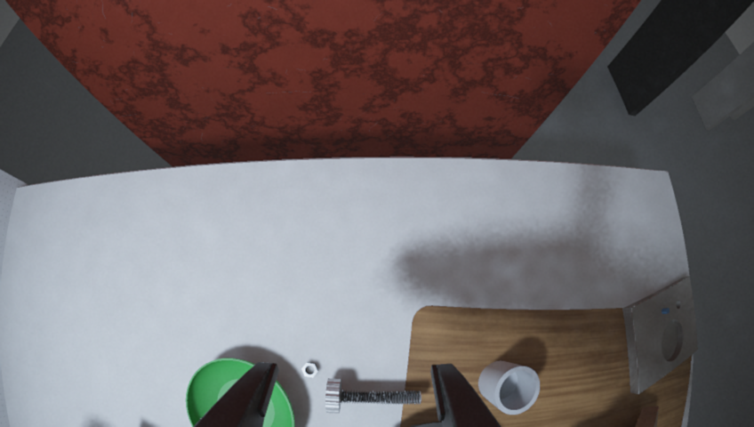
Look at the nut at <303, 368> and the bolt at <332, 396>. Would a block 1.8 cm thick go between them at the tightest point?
no
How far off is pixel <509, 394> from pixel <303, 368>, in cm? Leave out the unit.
14.6
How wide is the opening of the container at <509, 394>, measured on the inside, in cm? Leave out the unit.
2.7
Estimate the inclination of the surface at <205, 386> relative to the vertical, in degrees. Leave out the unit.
55
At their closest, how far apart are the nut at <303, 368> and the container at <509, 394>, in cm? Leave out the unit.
11.3
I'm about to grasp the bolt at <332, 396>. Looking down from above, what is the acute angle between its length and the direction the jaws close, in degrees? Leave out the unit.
3
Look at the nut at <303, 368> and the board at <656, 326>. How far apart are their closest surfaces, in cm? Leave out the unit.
26.0
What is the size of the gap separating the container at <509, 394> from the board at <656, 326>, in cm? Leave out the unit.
11.9
